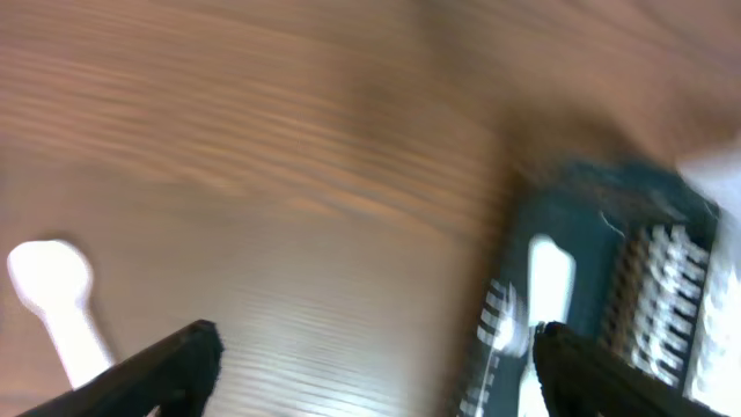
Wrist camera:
- Along the approach vector, what's the offset from the TCP to the white spoon seen at (50, 270) (centimetres)?
= 17.2
- Should the end effector go left or right so it's aligned with the white spoon seen at (50, 270)?
= left
